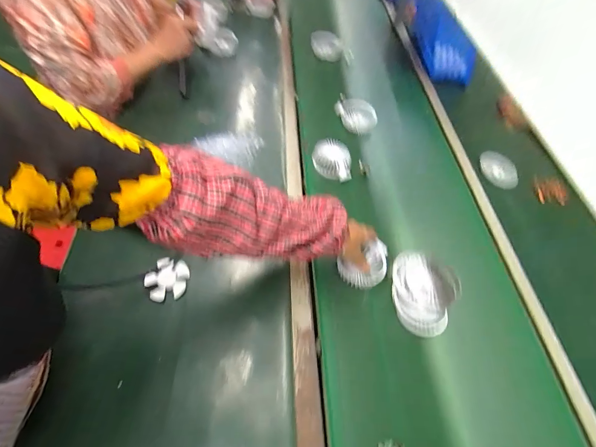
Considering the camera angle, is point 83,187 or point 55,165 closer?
point 55,165

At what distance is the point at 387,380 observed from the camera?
60.0 cm

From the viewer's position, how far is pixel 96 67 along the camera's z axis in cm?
69.1

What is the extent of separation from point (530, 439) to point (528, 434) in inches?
0.40

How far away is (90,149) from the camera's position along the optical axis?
8.69 inches

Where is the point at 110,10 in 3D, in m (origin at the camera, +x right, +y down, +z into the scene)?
(-0.436, -0.496, 0.719)

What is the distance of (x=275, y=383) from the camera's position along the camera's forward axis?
47.5 cm

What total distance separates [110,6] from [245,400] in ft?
2.911

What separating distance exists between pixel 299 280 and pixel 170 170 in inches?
13.39

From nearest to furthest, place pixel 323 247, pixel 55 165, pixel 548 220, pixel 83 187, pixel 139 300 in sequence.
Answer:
pixel 55 165 < pixel 83 187 < pixel 323 247 < pixel 139 300 < pixel 548 220

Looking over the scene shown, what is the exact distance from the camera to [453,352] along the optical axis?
0.822 m

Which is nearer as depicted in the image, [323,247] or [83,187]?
[83,187]

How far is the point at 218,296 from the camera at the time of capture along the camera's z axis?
0.549 m

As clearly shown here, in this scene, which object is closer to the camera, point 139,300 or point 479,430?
point 139,300

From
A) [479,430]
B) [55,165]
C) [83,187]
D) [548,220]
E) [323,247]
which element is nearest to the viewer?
[55,165]

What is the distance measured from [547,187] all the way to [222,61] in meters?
0.919

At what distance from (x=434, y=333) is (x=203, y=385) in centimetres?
37.9

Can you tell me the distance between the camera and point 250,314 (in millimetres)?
531

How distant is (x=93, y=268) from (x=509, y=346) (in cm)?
91.2

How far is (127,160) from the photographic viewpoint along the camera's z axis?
24.5 centimetres

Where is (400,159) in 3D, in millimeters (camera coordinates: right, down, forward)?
(287, -179, 867)

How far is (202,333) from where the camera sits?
0.514 metres

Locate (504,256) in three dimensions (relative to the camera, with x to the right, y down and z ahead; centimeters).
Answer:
(35.7, 5.8, 53.5)
